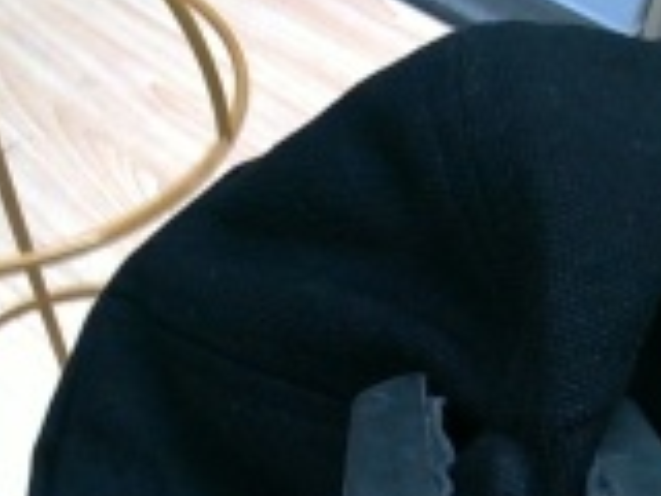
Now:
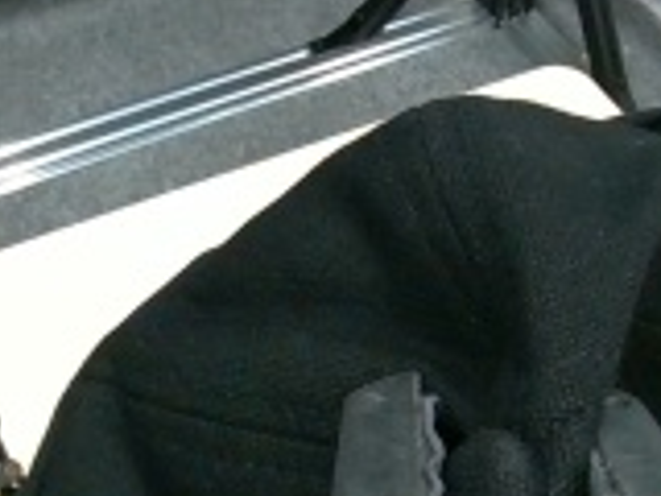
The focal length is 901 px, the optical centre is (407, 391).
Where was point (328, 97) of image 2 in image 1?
hidden
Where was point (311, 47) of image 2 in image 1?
hidden
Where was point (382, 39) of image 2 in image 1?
hidden
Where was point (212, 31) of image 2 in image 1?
out of view
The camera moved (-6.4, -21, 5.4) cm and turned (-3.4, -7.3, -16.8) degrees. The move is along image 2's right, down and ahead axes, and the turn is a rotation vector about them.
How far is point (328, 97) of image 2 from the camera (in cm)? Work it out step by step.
Match in image 1: hidden, so can't triangulate
Estimated depth ≈ 145.7 cm
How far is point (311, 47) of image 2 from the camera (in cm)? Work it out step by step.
Match in image 1: hidden, so can't triangulate
Estimated depth ≈ 147.4 cm
